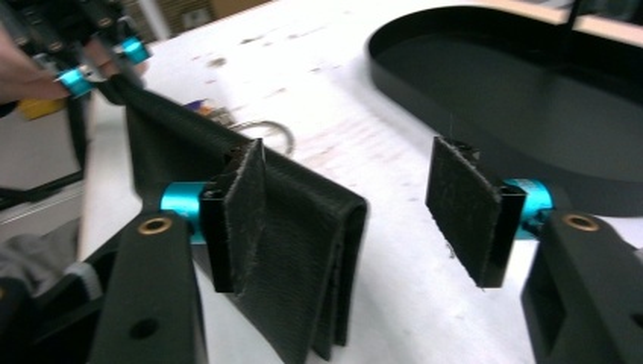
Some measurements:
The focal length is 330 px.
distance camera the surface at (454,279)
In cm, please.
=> 17.9 cm
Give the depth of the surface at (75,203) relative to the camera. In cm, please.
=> 133.1 cm
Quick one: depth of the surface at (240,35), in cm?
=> 51.2 cm
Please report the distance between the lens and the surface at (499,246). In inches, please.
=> 2.8 in
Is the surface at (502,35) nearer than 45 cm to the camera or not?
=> yes
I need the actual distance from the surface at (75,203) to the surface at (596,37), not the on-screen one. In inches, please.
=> 64.5 in
